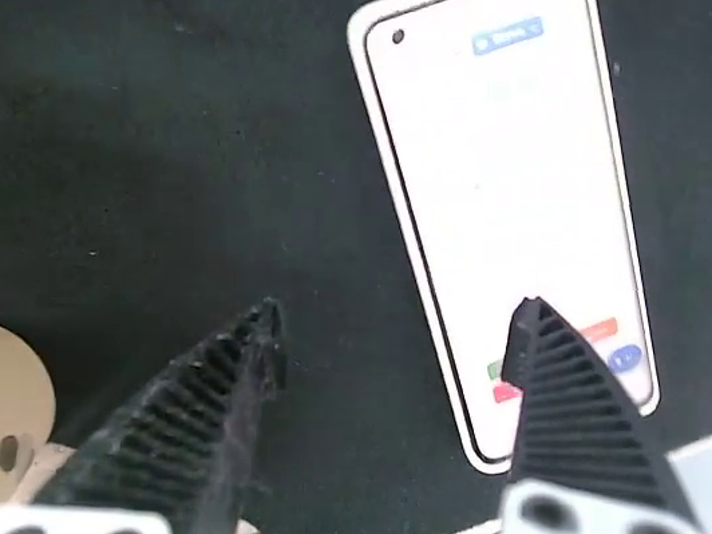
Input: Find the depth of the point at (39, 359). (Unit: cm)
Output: 18.4
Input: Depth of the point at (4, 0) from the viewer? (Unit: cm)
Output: 15.4
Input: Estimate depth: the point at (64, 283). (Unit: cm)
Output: 17.9
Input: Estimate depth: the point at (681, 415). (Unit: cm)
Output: 24.1
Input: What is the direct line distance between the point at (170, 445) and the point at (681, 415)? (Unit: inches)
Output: 8.4
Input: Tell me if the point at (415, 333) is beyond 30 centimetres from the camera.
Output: No.
